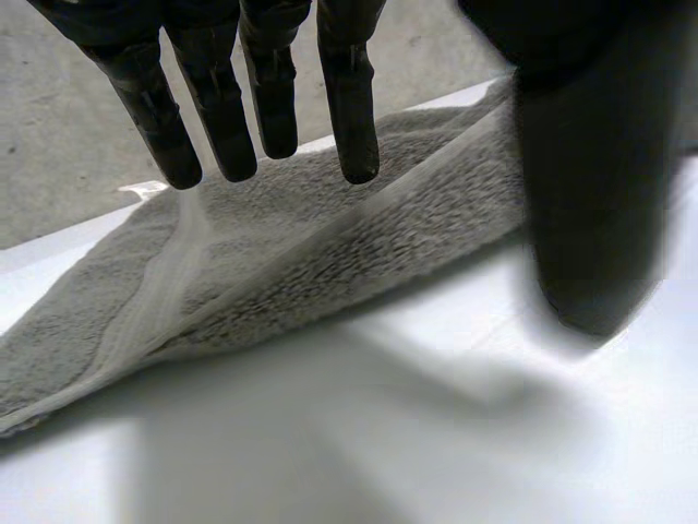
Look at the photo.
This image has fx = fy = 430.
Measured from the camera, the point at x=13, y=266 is 430 mm away.
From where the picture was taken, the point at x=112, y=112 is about 526 mm away.
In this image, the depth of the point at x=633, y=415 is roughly 155 mm.
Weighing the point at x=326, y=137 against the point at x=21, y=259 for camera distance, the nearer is the point at x=21, y=259.
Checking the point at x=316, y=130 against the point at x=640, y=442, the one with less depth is the point at x=640, y=442.
